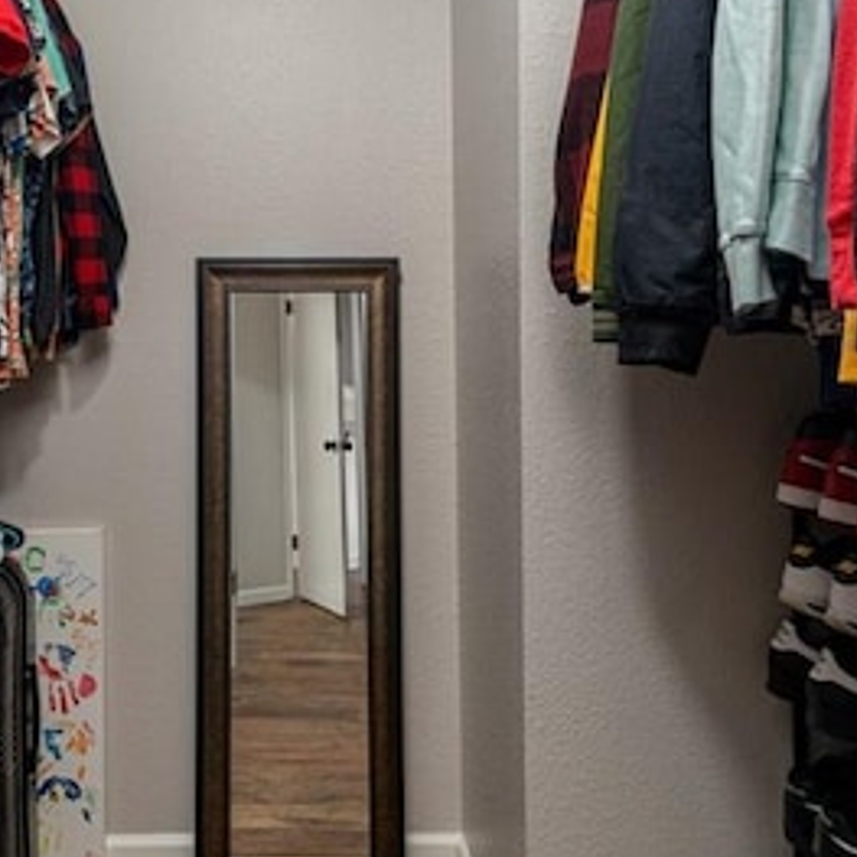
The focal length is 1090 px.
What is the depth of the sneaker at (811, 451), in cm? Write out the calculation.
Edge pixels: (834, 405), (790, 509)
Actual span across the view ~ 15.9 cm
Span in pixels = sqrt((834 - 790)**2 + (509 - 405)**2) = 113 px
Distance = focal length * actual span / span in pixels = 1090 * 15.9 / 113 = 153.4 cm
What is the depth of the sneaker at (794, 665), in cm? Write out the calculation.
Edge pixels: (809, 619), (776, 697)
Actual span across the view ~ 12.3 cm
Span in pixels = sqrt((809 - 776)**2 + (697 - 619)**2) = 85 px
Distance = focal length * actual span / span in pixels = 1090 * 12.3 / 85 = 157.7 cm
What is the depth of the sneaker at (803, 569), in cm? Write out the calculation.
Edge pixels: (811, 533), (799, 612)
Actual span across the view ~ 11.0 cm
Span in pixels = sqrt((811 - 799)**2 + (612 - 533)**2) = 80 px
Distance = focal length * actual span / span in pixels = 1090 * 11.0 / 80 = 149.9 cm
